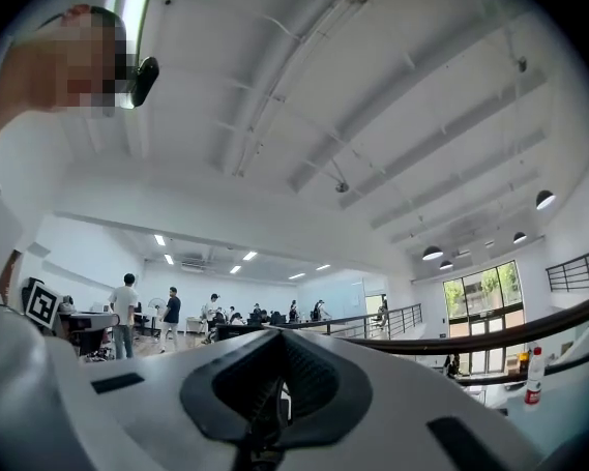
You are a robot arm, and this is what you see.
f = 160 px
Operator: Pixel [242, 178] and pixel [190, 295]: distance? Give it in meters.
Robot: About 4.871 meters
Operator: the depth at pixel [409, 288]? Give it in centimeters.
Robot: About 521.1 centimeters
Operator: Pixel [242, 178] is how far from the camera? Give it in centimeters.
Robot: About 255.6 centimeters
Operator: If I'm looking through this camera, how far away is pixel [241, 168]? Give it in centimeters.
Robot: About 231.7 centimeters
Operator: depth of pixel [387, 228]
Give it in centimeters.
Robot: About 448.5 centimeters
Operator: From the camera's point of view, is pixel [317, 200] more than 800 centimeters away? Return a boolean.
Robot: False
